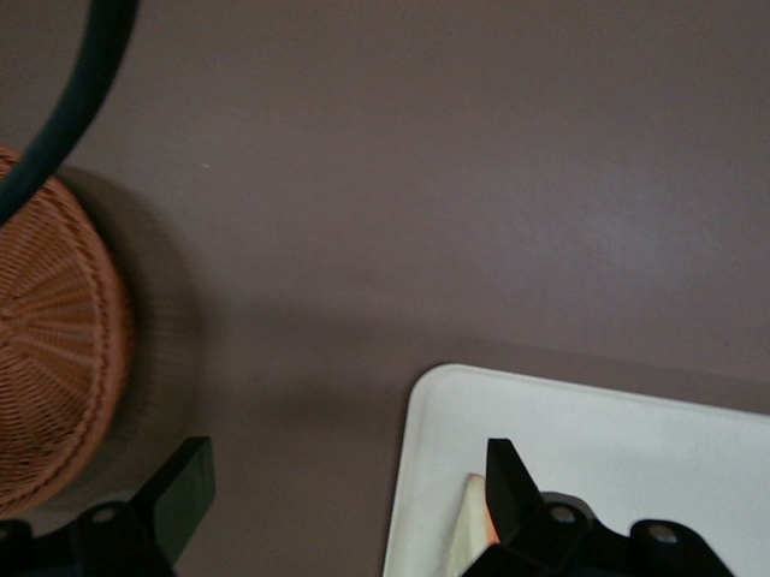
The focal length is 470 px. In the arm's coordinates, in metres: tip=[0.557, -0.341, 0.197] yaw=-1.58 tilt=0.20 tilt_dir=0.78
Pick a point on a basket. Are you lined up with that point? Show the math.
Basket: pixel (55, 361)
Spot straight below the gripper: (407, 356)
Offset right in the image ≈ -0.285 m
Offset up in the image ≈ -0.004 m
Image right, in the arm's axes = (cos(yaw), sin(yaw)) = (cos(-1.58), sin(-1.58)) = (-0.009, -1.000)
Image up, in the arm's axes = (-sin(yaw), cos(yaw)) = (1.000, -0.009)
Move = offset right × image right + offset up × image up = -0.285 × (-0.009, -1.000) + (-0.004) × (1.000, -0.009) = (-0.001, 0.285) m
Target = tip + move = (0.557, -0.341) + (-0.001, 0.285) = (0.556, -0.056) m
Distance to move = √((-0.001)² + 0.285²) = 0.285 m
Lined up (within 0.02 m)? 0.285 ≥ 0.02, so no
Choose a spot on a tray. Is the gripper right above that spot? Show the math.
Tray: pixel (576, 444)
Spot straight below the gripper: (407, 356)
Offset right in the image ≈ 0.124 m
Offset up in the image ≈ -0.064 m
Image right, in the arm's axes = (cos(yaw), sin(yaw)) = (cos(-1.58), sin(-1.58)) = (-0.009, -1.000)
Image up, in the arm's axes = (-sin(yaw), cos(yaw)) = (1.000, -0.009)
Move = offset right × image right + offset up × image up = 0.124 × (-0.009, -1.000) + (-0.064) × (1.000, -0.009) = (-0.065, -0.123) m
Target = tip + move = (0.557, -0.341) + (-0.065, -0.123) = (0.492, -0.464) m
Distance to move = √((-0.065)² + (-0.123)²) = 0.139 m
Lined up (within 0.02 m)? 0.139 ≥ 0.02, so no
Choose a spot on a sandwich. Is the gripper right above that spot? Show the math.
Sandwich: pixel (473, 530)
Spot straight below the gripper: (407, 356)
Offset right in the image ≈ 0.048 m
Offset up in the image ≈ -0.127 m
Image right, in the arm's axes = (cos(yaw), sin(yaw)) = (cos(-1.58), sin(-1.58)) = (-0.009, -1.000)
Image up, in the arm's axes = (-sin(yaw), cos(yaw)) = (1.000, -0.009)
Move = offset right × image right + offset up × image up = 0.048 × (-0.009, -1.000) + (-0.127) × (1.000, -0.009) = (-0.127, -0.047) m
Target = tip + move = (0.557, -0.341) + (-0.127, -0.047) = (0.430, -0.388) m
Distance to move = √((-0.127)² + (-0.047)²) = 0.135 m
Lined up (within 0.02 m)? 0.135 ≥ 0.02, so no
